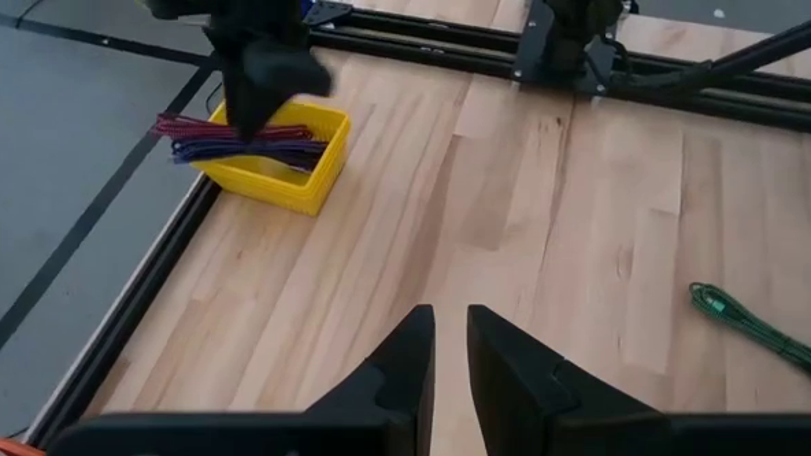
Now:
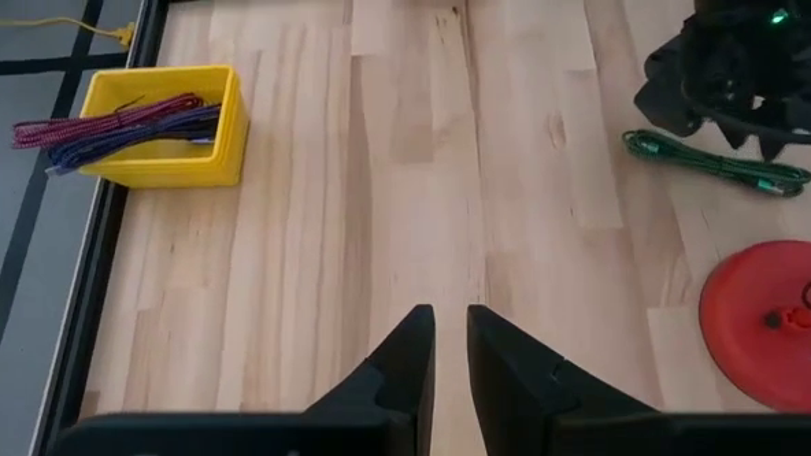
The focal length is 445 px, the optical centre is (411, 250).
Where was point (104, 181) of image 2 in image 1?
[205, 177]
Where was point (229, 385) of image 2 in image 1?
[247, 392]
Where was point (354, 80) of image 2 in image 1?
[448, 156]
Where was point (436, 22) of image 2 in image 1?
[538, 127]
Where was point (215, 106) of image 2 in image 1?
[322, 143]
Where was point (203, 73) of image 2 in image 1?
[323, 113]
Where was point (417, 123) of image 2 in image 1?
[494, 212]
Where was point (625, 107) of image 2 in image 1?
[699, 260]
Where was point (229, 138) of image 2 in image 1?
[324, 175]
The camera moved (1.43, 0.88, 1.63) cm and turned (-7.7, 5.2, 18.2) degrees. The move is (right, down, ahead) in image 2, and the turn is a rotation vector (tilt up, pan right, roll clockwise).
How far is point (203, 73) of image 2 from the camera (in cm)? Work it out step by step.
In image 1: (323, 113)
Lens distortion: small
Without the rotation = (323, 113) rotated by (7.7, -5.2, -18.2) degrees = (224, 85)
Disparity in x = 224 − 203 = 21 px
Pixels from centre = 224 − 411 = -187 px
Depth = (focal length × move right − pixels from centre × move ahead) / disparity = (445 × 1.43 − (-187) × 1.63) / 21 = (636.35 − (-304.81)) / 21 = 941.16 / 21 = 44.8 cm
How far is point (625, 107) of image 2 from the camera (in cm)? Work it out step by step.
In image 1: (699, 260)
Lens distortion: small
Without the rotation = (699, 260) rotated by (7.7, -5.2, -18.2) degrees = (630, 120)
Disparity in y = 120 − 107 = 13 px
Pixels from centre = 120 − 250 = -130 px
Depth = (focal length × move down − pixels from centre × move ahead) / disparity = (445 × 0.88 − (-130) × 1.63) / 13 = (391.6 − (-211.9)) / 13 = 603.5 / 13 = 46.4 cm
